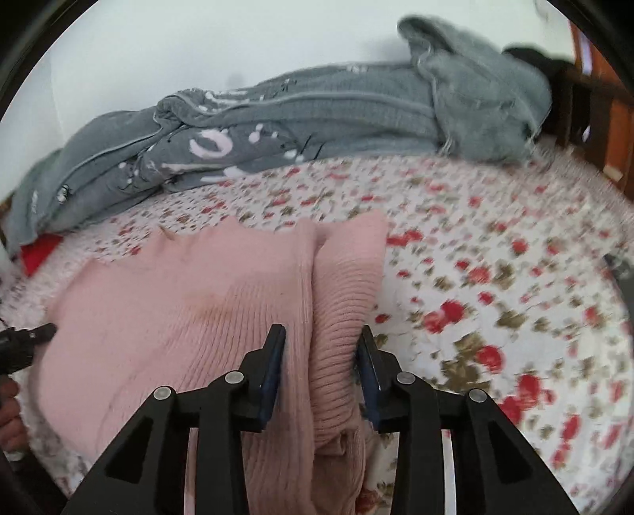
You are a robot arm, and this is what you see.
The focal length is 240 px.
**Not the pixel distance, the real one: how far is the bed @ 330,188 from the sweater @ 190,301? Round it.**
I get 0.25 metres.

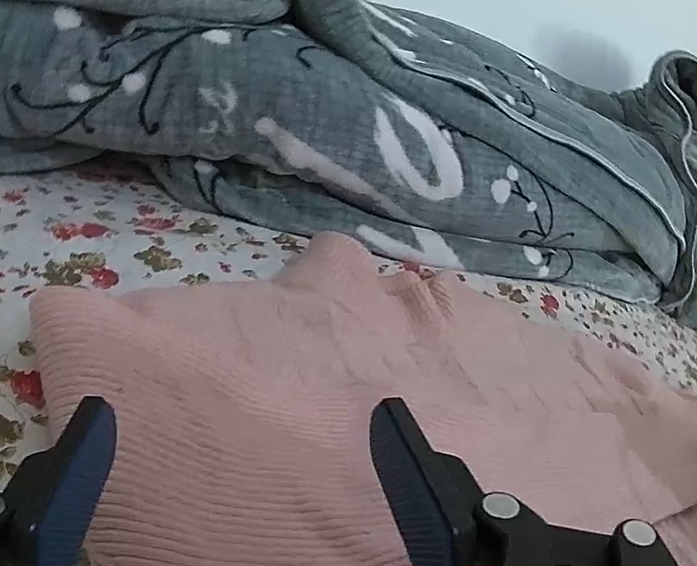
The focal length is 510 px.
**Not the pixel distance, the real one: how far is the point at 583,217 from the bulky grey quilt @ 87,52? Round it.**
I get 0.46 metres.

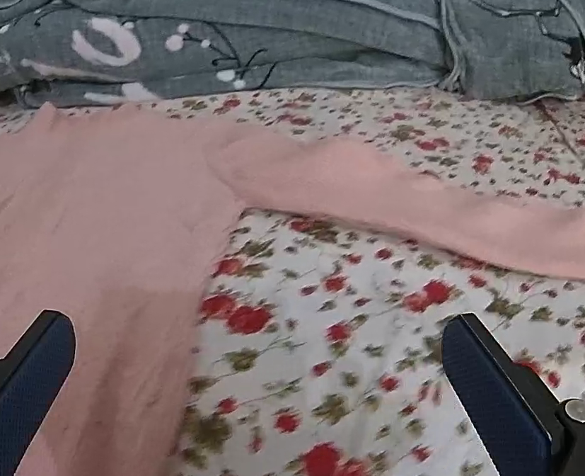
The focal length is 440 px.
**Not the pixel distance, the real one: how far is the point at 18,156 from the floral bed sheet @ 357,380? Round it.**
I get 0.41 metres.

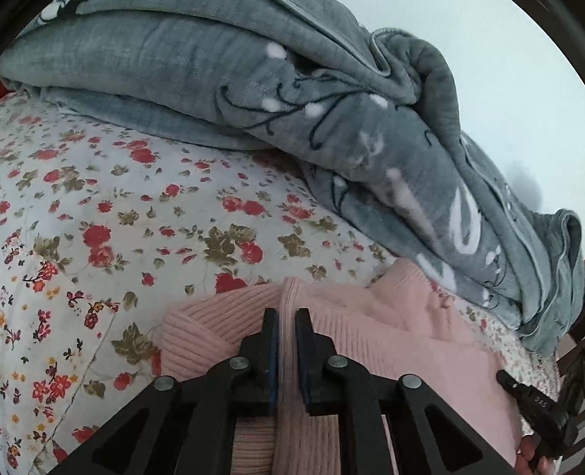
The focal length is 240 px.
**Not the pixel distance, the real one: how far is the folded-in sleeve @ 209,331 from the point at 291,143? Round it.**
I get 0.17 metres.

